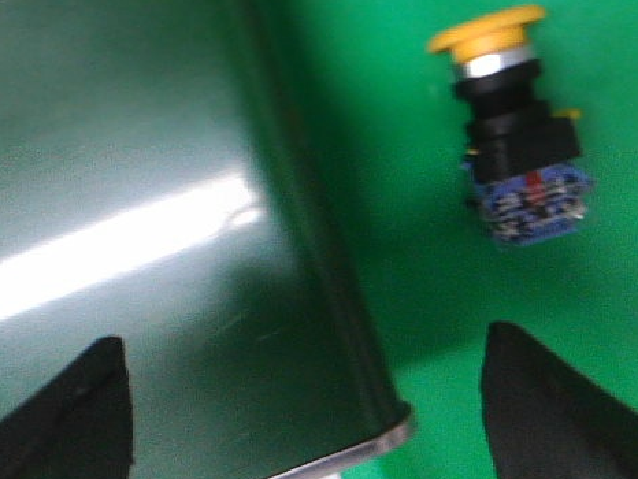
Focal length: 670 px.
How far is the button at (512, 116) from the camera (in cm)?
21.6
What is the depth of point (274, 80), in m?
0.191
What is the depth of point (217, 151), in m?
0.187
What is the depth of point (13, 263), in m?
0.187
